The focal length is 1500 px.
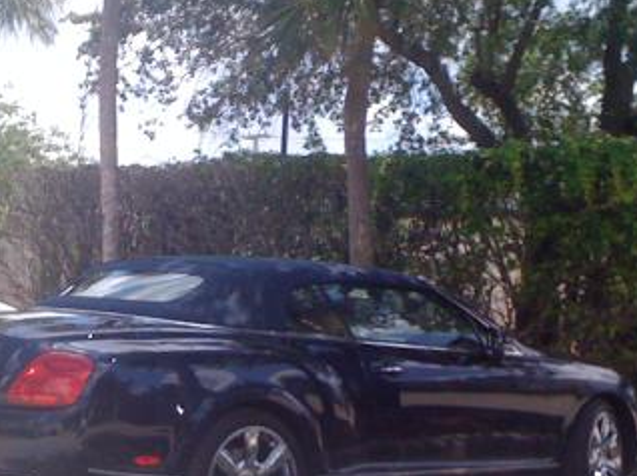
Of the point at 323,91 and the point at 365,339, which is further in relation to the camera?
the point at 323,91

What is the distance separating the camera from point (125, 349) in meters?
7.38

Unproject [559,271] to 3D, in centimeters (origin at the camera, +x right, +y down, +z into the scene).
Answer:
(225, 31, 1394)

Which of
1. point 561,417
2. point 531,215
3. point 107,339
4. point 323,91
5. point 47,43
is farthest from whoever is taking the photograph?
point 47,43

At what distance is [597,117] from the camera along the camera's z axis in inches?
748

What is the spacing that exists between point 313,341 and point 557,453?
2.05m

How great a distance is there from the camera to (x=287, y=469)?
776 centimetres

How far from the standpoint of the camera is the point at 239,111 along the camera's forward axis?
1820cm

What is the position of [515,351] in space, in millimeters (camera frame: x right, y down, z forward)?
(1222, 701, 9256)

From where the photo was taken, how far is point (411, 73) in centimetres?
1867

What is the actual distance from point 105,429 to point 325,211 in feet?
28.5

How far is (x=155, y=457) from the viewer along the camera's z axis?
7.25m

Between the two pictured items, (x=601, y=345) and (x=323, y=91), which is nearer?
(x=601, y=345)

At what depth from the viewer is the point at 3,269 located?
2092 cm

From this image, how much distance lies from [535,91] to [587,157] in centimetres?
583

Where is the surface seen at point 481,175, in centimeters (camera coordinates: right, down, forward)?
(152, -59, 1397)

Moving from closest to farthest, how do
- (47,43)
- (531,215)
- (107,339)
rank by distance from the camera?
(107,339), (531,215), (47,43)

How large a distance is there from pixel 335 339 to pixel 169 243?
31.5 ft

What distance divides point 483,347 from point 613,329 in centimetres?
516

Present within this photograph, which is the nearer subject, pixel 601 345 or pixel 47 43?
pixel 601 345

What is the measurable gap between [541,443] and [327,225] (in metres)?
6.76

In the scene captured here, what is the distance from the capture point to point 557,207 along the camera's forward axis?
13.9 m

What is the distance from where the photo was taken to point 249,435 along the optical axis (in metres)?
7.60
